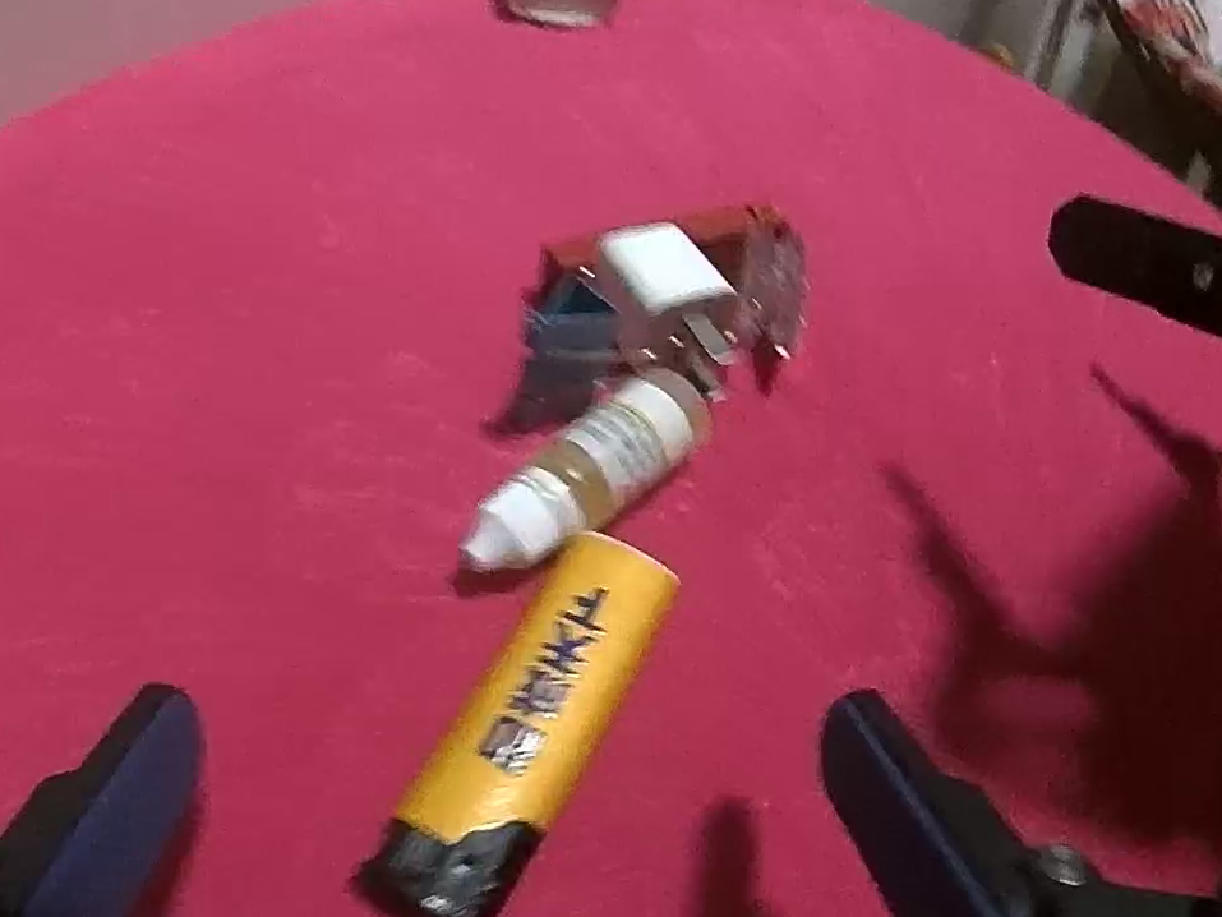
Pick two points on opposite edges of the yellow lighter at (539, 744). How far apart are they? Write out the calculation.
Real size ≈ 2.3 cm
Edge pixels: (468, 700), (582, 771)
Size in the image = √((582 - 468)² + (771 - 700)²) = 134 px
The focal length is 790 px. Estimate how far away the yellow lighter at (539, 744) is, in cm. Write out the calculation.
Depth = focal length · real size / size in the image = 790 · 2.3 / 134 = 13.6 cm
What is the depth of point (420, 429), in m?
0.184
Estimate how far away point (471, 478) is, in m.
0.177
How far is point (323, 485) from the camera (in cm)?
17.3
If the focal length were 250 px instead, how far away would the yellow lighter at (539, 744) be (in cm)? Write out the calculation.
Depth = focal length · real size / size in the image = 250 · 2.3 / 134 = 4.3 cm
